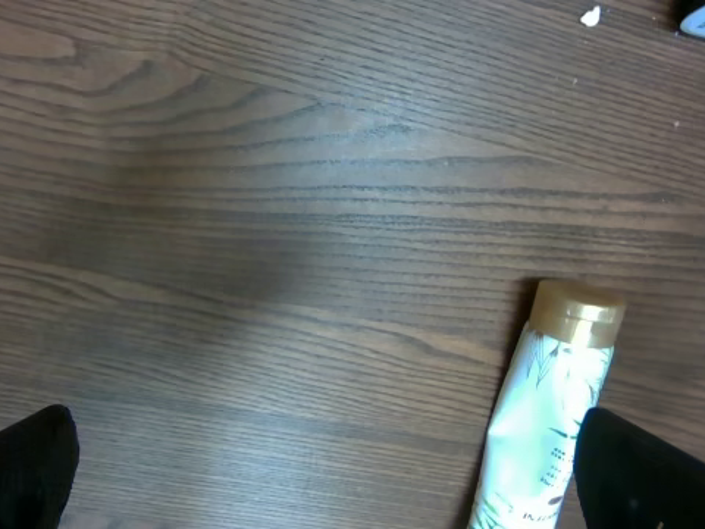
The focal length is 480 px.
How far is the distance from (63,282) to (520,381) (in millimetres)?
280

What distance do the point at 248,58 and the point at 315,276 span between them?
0.129 m

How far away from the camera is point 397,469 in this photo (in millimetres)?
328

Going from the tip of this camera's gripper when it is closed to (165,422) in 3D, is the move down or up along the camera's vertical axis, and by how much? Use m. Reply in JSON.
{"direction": "down", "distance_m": 0.065}

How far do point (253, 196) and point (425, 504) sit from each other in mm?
244

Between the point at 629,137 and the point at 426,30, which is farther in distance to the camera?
the point at 629,137

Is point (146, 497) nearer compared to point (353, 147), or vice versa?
point (353, 147)

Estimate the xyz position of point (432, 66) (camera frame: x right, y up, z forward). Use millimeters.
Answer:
(45, 113, 276)

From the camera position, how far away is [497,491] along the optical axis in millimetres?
315

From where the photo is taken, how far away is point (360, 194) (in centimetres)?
28.4

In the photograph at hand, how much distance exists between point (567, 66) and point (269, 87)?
17.7cm

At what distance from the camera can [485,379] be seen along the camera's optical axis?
32.5cm

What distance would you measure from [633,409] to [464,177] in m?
0.213

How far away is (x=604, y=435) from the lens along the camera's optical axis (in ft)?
0.287

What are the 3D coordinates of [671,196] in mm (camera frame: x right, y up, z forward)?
(206, 44, 321)

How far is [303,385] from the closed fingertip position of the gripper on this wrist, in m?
0.214

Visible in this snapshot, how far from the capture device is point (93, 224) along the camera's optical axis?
0.260m

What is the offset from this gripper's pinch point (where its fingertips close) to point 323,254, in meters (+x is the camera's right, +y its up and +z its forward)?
(-0.010, 0.040, 0.193)

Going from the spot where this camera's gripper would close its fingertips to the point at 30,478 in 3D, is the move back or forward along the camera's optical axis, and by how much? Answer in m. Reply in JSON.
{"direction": "back", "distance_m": 0.020}

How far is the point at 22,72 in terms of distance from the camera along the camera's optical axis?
0.780ft

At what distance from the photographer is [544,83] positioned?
29.0 centimetres

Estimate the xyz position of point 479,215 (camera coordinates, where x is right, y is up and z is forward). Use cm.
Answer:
(7.8, 3.0, 30.0)

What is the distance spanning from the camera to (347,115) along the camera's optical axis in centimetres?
27.3

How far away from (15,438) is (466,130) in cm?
26.9

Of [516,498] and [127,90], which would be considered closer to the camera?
[127,90]
